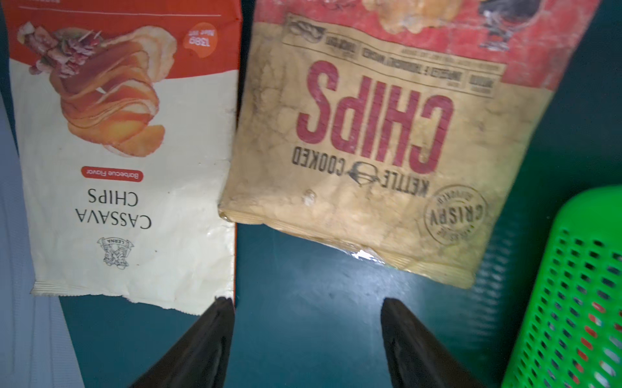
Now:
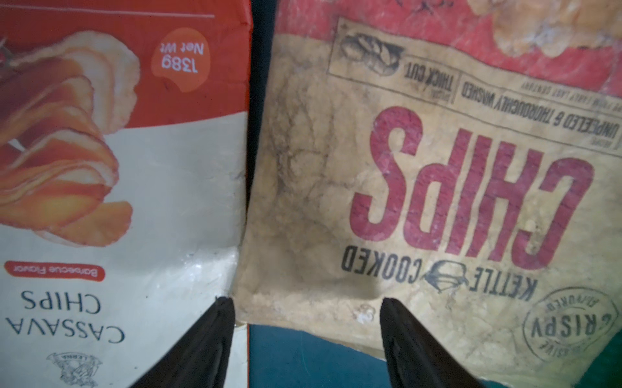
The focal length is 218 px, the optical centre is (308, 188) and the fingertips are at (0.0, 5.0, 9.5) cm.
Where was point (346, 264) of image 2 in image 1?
[295, 159]
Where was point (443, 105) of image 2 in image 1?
[350, 60]
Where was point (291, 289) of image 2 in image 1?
[261, 178]
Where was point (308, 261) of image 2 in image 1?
[271, 157]
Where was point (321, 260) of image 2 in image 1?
[279, 156]
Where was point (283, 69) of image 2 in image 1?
[257, 41]
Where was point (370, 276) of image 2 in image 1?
[310, 168]
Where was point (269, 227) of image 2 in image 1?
[248, 137]
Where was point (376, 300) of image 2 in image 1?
[316, 187]
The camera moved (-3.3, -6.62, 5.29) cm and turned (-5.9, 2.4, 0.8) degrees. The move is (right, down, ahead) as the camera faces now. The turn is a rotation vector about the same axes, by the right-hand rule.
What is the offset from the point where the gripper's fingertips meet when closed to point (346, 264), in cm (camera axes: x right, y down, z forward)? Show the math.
In image 1: (295, 159)
Lens distortion: small
Without the rotation = (295, 159) rotated by (5.9, -2.4, -0.8) degrees = (285, 136)
Parallax in y = 136 - 264 = -128 px
Pixels from centre = 136 - 188 = -52 px
Depth = (focal length · move down - pixels from centre · move ahead) / parallax = (218 · (-6.62) - (-52) · 5.29) / (-128) = (-1443.16 - (-275.08)) / (-128) = -1168.08 / (-128) = 9.1 cm
Right of the camera ≈ 1.6 cm
Down from the camera ≈ 3.0 cm
Offset = (right, down, depth) - fingertips = (1.6, 3.0, 9.1) - (0.0, 5.0, 9.5) = (1.6, -2.0, -0.4) cm
Would closing now pinch that exact spot? no
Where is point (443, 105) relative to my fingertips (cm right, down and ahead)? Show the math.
In image 1: (350, 60)
Lens distortion: small
Without the rotation = (350, 60) rotated by (5.9, -2.4, -0.8) degrees = (341, 28)
Parallax in x = 341 - 443 = -102 px
Pixels from centre = 341 - 308 = 33 px
Depth = (focal length · move right - pixels from centre · move ahead) / parallax = (218 · (-3.3) - 33 · 5.29) / (-102) = (-719.4 - 174.57) / (-102) = -893.97 / (-102) = 8.8 cm
Right of the camera = (x - centre x) · depth / focal length = (443 - 308) · 8.8 / 218 = 5.4 cm
Down from the camera = (y - centre y) · depth / focal length = (105 - 188) · 8.8 / 218 = -3.4 cm
Offset = (right, down, depth) - fingertips = (5.4, -3.4, 8.8) - (0.0, 5.0, 9.5) = (5.4, -8.4, -0.7) cm
Would closing now pinch that exact spot? no
